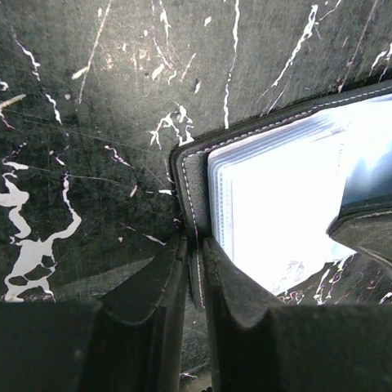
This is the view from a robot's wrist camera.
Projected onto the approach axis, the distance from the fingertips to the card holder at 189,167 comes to 0.6 centimetres.
